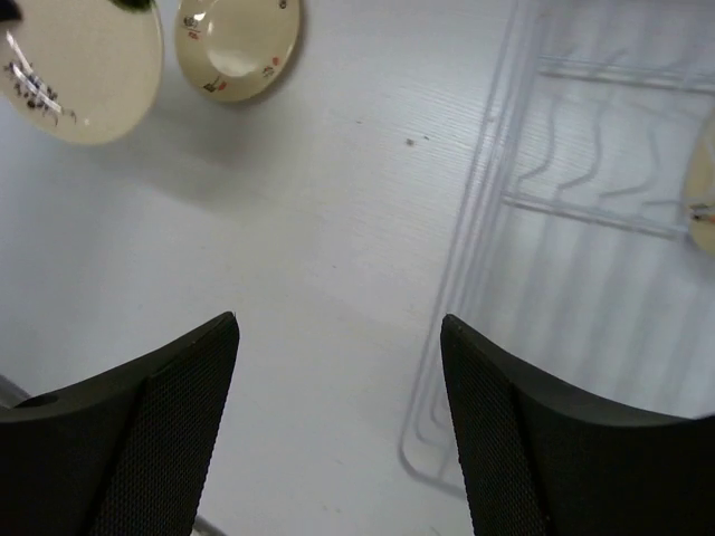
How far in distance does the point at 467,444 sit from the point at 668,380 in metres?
0.319

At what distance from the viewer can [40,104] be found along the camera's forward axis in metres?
0.347

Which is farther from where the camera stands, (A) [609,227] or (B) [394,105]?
(B) [394,105]

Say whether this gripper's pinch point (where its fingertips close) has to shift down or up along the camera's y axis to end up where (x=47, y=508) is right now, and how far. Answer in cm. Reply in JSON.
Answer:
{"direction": "down", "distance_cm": 1.7}

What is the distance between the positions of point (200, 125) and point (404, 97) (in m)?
0.234

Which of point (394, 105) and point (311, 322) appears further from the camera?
point (311, 322)

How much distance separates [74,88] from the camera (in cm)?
34.2

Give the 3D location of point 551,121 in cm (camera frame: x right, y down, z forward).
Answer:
(16.1, -12.8, 36.2)

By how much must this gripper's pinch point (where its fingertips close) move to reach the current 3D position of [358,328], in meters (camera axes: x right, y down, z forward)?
(0.007, 0.037, 0.285)

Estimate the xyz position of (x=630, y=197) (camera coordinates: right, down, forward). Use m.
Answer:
(0.217, -0.062, 0.345)

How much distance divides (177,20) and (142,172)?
173mm

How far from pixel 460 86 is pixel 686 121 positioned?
0.577ft

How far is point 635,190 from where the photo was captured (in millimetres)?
344

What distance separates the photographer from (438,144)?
0.396 m

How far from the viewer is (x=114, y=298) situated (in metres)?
0.548

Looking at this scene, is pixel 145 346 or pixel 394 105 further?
pixel 145 346

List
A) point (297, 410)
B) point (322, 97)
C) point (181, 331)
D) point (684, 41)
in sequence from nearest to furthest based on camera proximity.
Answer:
point (684, 41)
point (322, 97)
point (297, 410)
point (181, 331)

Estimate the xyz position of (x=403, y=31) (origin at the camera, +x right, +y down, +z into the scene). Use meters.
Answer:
(0.042, -0.224, 0.401)

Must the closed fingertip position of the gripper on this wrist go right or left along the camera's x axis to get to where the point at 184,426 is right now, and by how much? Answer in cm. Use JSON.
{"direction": "left", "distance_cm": 3.5}

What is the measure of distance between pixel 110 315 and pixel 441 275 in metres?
0.424

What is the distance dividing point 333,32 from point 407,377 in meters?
0.343

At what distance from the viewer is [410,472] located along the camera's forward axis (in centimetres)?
42.5

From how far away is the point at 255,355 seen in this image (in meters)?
0.479

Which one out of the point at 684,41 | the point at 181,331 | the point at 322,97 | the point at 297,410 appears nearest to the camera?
the point at 684,41

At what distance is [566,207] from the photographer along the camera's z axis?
362 mm

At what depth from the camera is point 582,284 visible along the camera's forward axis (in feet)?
1.185

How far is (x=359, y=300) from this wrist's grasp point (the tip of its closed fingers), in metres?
0.283
